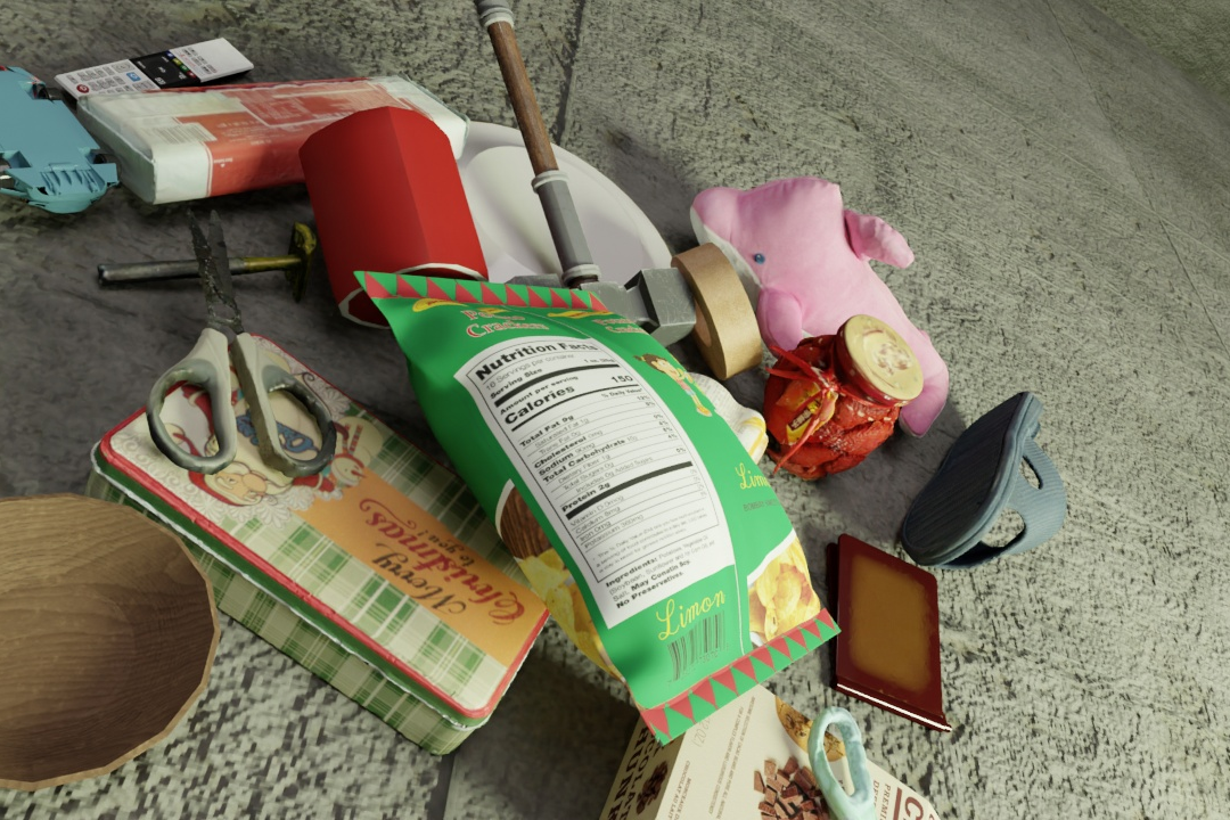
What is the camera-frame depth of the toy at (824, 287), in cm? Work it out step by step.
Opposite edges: (695, 196), (948, 390)
Actual span across the line of sight ≈ 25.2 cm
Span in pixels = √((948 − 695)² + (390 − 196)²) = 319 px
Focal length ≈ 1050 px
Depth = focal length × actual span / span in pixels = 1050 × 25.2 / 319 = 82.9 cm
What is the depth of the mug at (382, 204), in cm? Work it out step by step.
Opposite edges: (327, 125), (386, 326)
Actual span across the line of sight ≈ 12.3 cm
Span in pixels = √((386 − 327)² + (326 − 125)²) = 209 px
Depth = focal length × actual span / span in pixels = 1050 × 12.3 / 209 = 61.8 cm
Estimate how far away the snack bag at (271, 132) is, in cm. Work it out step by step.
Opposite edges: (107, 150), (467, 122)
Actual span across the line of sight ≈ 22.0 cm
Span in pixels = √((467 − 107)² + (150 − 122)²) = 361 px
Depth = focal length × actual span / span in pixels = 1050 × 22.0 / 361 = 64.0 cm
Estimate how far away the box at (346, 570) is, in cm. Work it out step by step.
Opposite edges: (131, 414), (505, 694)
Actual span across the line of sight ≈ 22.0 cm
Span in pixels = √((505 − 131)² + (694 − 414)²) = 467 px
Depth = focal length × actual span / span in pixels = 1050 × 22.0 / 467 = 49.5 cm
